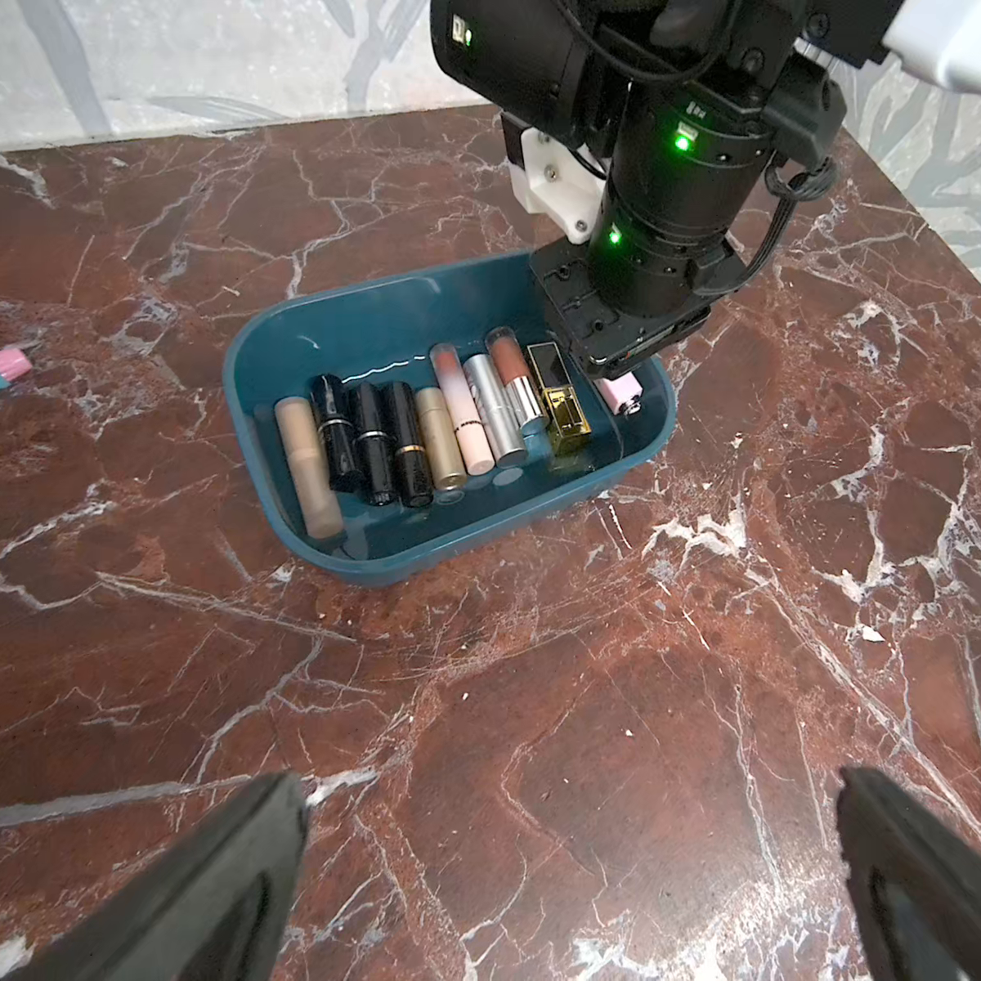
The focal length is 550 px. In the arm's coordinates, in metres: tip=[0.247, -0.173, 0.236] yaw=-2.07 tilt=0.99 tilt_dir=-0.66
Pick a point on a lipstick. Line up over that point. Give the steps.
Lipstick: at (447, 365)
Where the gripper would land: (465, 805)
Gap right in the picture ~ -0.036 m
Gap up in the picture ~ 0.249 m
Picture right, in the arm's axes = (cos(yaw), sin(yaw)) = (cos(-2.07), sin(-2.07)) = (-0.479, -0.878)
Picture up, in the arm's axes = (-sin(yaw), cos(yaw)) = (0.878, -0.479)
Move = gap right * picture right + gap up * picture up = -0.036 * (-0.479, -0.878) + 0.249 * (0.878, -0.479) = (0.236, -0.088) m
Goal = tip + move = (0.247, -0.173) + (0.236, -0.088) = (0.483, -0.261) m
Length of the move = sqrt(0.236**2 + (-0.088)**2) = 0.252 m
Lined up before the move (within 0.02 m)? 0.252 >= 0.02, so no
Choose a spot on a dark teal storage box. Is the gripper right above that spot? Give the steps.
Dark teal storage box: at (360, 332)
Where the gripper would land: (465, 805)
Gap right in the picture ~ -0.092 m
Gap up in the picture ~ 0.250 m
Picture right, in the arm's axes = (cos(yaw), sin(yaw)) = (cos(-2.07), sin(-2.07)) = (-0.479, -0.878)
Picture up, in the arm's axes = (-sin(yaw), cos(yaw)) = (0.878, -0.479)
Move = gap right * picture right + gap up * picture up = -0.092 * (-0.479, -0.878) + 0.250 * (0.878, -0.479) = (0.264, -0.039) m
Goal = tip + move = (0.247, -0.173) + (0.264, -0.039) = (0.511, -0.212) m
Length of the move = sqrt(0.264**2 + (-0.039)**2) = 0.267 m
Lined up (within 0.02 m)? 0.267 >= 0.02, so no
